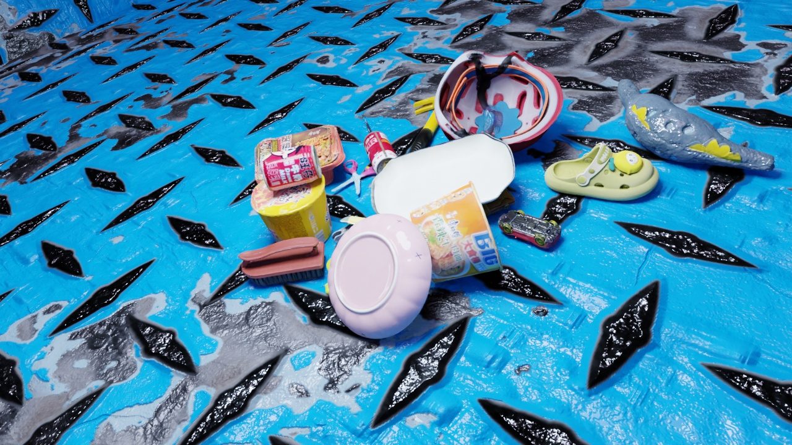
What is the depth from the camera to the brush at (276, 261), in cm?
97.7
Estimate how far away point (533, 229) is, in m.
0.931
